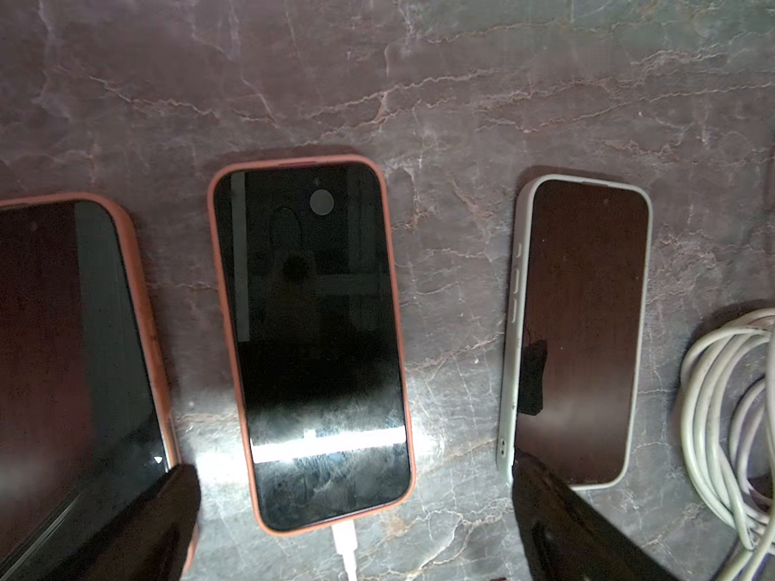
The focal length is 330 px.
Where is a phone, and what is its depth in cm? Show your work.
Pixel: (298, 214)
Endpoints: (292, 159), (333, 521)
Size in the image = √((333 - 292)² + (521 - 159)²) = 364 px
Physical size ≈ 15.2 cm
Depth = focal length · physical size / size in the image = 330 · 15.2 / 364 = 13.8 cm
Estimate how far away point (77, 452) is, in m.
0.130
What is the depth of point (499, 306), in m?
0.171
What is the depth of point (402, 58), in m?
0.156
